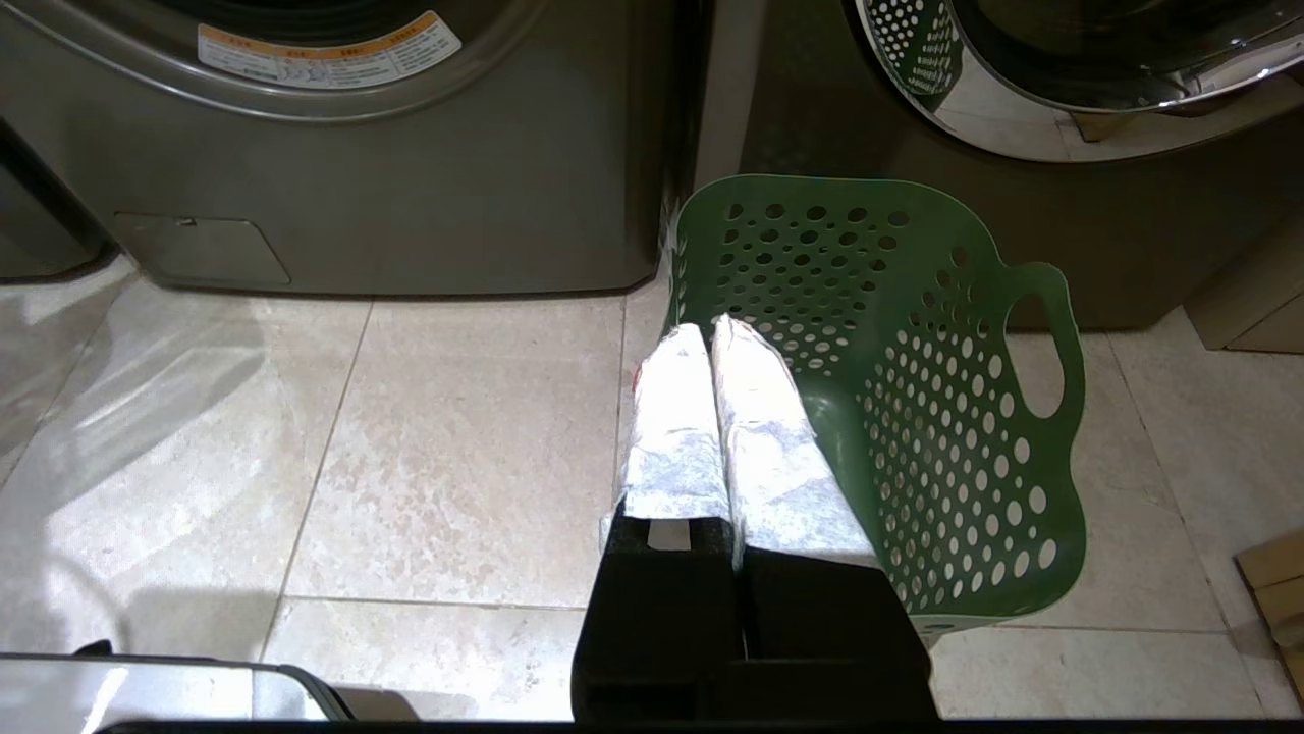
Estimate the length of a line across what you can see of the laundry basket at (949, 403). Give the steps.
Actual size ≈ 38.6 cm
Edge pixels: (760, 175), (1081, 563)
Apparent size = √((1081 - 760)² + (563 - 175)²) = 504 px
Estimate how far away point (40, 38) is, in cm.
55.5
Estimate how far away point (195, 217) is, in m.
0.73
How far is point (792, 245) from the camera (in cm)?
64.2
